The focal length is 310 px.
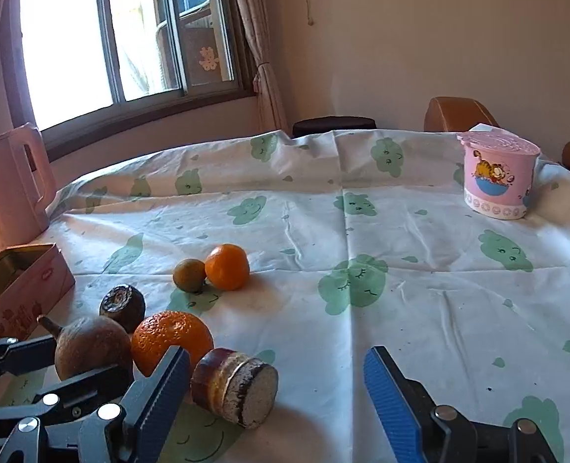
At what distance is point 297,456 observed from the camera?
10.7 cm

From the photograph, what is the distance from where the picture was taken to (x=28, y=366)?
0.378 ft

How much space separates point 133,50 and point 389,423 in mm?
1946

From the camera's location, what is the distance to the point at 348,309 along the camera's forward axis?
0.19 m

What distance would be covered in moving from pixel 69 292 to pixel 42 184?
0.36 metres

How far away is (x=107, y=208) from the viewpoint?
431 millimetres

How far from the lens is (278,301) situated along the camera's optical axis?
205 millimetres

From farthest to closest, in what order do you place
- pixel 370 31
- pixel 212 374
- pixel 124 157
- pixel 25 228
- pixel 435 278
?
pixel 370 31, pixel 124 157, pixel 25 228, pixel 435 278, pixel 212 374

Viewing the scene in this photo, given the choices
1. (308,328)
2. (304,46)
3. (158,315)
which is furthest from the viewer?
(304,46)

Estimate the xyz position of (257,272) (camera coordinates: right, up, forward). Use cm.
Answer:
(-2.2, -3.2, 24.0)

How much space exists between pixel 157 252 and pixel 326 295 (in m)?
0.18

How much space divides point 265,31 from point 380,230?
238.1 centimetres

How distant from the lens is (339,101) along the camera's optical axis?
234.8cm

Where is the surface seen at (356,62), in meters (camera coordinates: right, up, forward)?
(0.574, 1.373, 2.123)

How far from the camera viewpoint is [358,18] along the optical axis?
193.0 centimetres

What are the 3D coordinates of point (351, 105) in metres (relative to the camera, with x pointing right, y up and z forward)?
(0.548, 1.049, 2.321)

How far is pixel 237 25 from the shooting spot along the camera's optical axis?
1.99 m

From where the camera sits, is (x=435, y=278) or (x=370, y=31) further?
(x=370, y=31)

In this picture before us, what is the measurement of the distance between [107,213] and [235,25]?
7.361 feet

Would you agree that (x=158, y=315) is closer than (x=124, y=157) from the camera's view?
Yes

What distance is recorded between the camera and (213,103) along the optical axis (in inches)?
74.66

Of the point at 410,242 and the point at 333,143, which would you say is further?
the point at 333,143

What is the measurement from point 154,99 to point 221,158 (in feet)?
4.74
